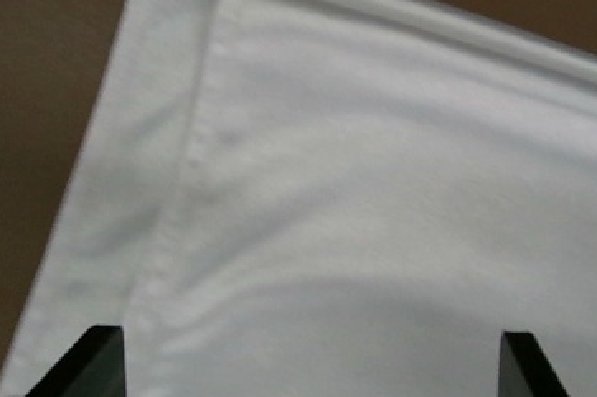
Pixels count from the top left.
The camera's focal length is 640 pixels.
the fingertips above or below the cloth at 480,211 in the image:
below
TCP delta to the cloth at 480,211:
right 6.7cm; up 1.0cm; forward 12.4cm
